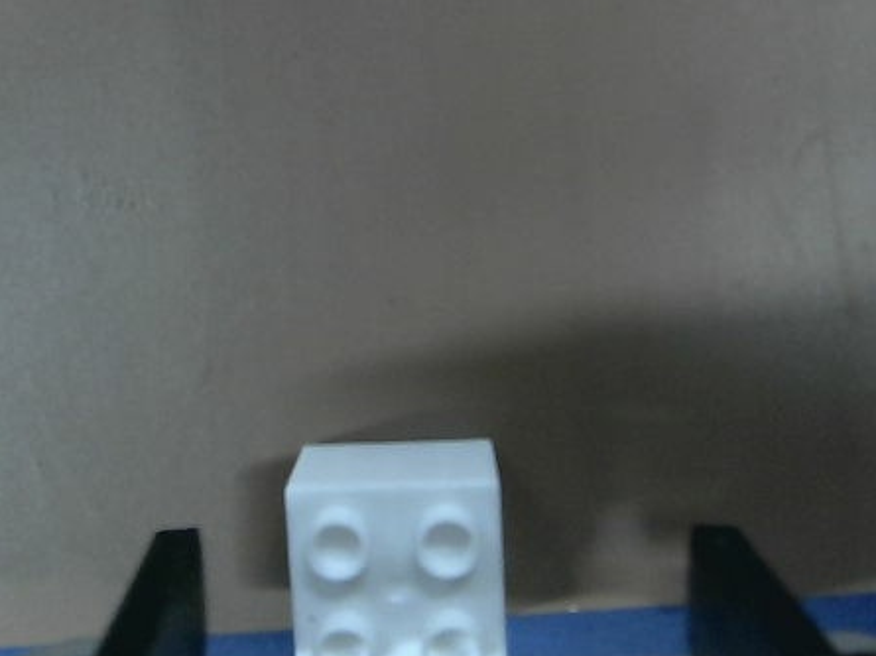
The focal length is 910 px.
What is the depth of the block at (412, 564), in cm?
13.8
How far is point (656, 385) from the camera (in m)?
0.16
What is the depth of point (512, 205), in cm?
15.4
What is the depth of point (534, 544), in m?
0.16
